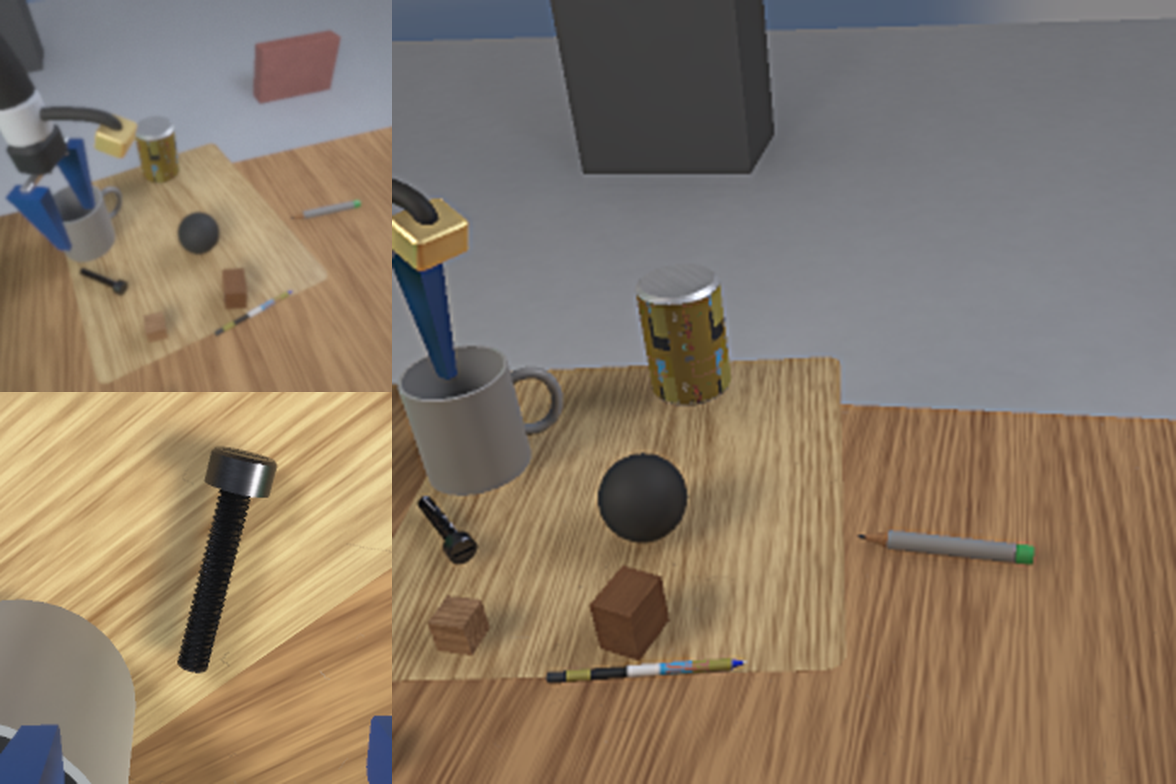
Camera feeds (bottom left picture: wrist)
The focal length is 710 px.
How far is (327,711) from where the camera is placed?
284 millimetres

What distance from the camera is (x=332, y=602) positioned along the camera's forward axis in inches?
10.60

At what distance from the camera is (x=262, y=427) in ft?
0.815

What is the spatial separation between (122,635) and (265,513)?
0.232 feet

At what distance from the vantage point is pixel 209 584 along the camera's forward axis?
24.8 centimetres

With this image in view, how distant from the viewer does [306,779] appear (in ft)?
0.962

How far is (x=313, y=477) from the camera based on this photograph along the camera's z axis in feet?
0.834

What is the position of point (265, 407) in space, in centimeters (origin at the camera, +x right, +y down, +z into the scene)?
(2.4, -6.2, 24.6)

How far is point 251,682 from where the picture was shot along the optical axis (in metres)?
0.279

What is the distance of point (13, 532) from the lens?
10.10 inches

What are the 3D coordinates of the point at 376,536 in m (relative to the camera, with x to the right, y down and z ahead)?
(0.066, -0.019, 0.262)

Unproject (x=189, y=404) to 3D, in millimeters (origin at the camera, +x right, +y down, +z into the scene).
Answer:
(-2, -63, 245)

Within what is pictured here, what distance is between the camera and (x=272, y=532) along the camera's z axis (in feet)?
0.853
